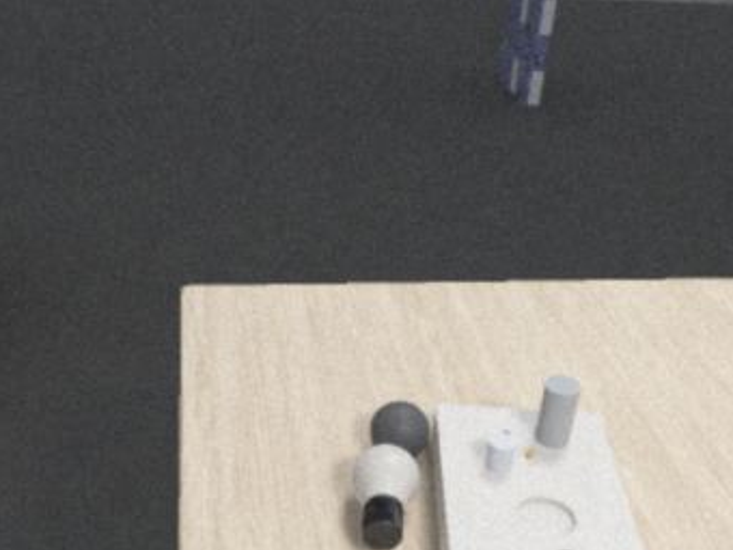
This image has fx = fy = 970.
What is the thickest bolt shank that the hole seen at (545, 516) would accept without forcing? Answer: approximately 1.5 inches
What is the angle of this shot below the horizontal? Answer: approximately 28°
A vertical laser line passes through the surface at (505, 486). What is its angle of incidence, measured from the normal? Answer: approximately 0°
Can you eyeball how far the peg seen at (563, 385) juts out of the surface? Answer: approximately 1.8 inches
